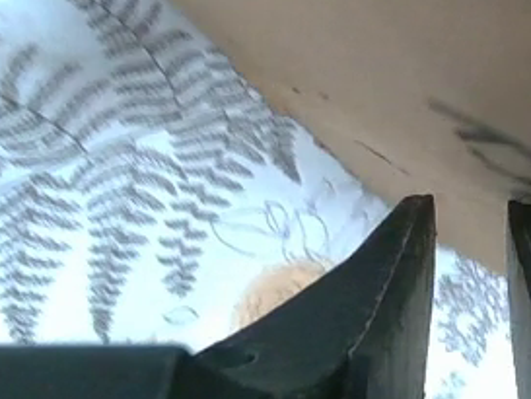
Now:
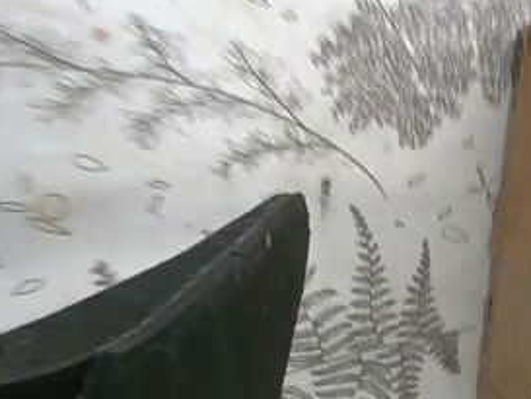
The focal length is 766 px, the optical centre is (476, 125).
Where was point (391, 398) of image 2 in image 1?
[265, 159]
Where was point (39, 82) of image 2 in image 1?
out of view
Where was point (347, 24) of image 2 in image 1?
out of view
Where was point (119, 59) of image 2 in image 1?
out of view
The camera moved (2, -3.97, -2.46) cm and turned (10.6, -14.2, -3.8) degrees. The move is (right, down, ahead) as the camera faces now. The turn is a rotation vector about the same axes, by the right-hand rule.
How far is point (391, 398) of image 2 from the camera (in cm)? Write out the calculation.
In image 1: (265, 159)
Lens distortion: small
Without the rotation = (265, 159) rotated by (-10.6, 14.2, 3.8) degrees = (451, 293)
Disparity in y = 293 - 398 = -105 px
Pixels from centre = 293 - 125 = 168 px
Depth = (focal length * move down - pixels from centre * move ahead) / disparity = (766 * (-3.97) - 168 * (-2.46)) / (-105) = (-3041.02 - (-413.28)) / (-105) = -2627.74 / (-105) = 25.0 cm
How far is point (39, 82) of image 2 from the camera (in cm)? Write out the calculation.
In image 1: out of view, so can't triangulate
Estimated depth ~ 19.2 cm
